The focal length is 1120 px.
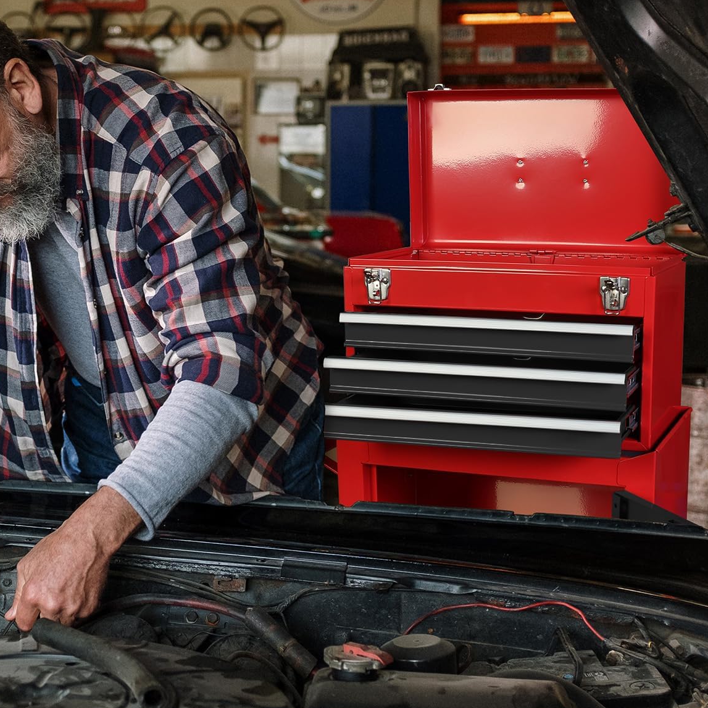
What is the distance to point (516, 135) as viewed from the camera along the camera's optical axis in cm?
234

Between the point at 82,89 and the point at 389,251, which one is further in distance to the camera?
the point at 389,251

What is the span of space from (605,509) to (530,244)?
584mm

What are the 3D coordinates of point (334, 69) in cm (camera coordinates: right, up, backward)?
(-18, 253, -991)

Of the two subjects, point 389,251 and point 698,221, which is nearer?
point 698,221

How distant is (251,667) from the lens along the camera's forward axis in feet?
3.82

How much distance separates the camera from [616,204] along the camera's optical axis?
91.3 inches

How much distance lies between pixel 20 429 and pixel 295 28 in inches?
349

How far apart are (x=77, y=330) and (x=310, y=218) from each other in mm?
5262

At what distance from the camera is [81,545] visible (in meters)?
1.27

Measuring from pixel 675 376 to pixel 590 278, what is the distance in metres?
0.38

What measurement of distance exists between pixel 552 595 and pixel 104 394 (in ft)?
2.71

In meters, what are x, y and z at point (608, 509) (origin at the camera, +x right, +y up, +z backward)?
(0.52, -0.32, -2.30)

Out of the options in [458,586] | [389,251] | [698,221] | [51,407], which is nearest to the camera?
[698,221]

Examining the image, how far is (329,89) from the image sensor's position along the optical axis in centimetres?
998

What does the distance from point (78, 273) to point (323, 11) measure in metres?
8.92

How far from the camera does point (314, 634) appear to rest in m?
1.33

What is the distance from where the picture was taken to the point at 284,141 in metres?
10.4

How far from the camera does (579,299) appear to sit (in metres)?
2.03

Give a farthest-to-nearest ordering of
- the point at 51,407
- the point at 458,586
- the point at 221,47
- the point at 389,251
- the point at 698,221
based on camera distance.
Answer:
1. the point at 221,47
2. the point at 389,251
3. the point at 51,407
4. the point at 458,586
5. the point at 698,221

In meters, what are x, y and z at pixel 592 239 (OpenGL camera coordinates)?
(0.50, 0.24, -2.38)

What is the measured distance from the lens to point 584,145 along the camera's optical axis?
2.31m

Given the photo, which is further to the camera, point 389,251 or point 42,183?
point 389,251
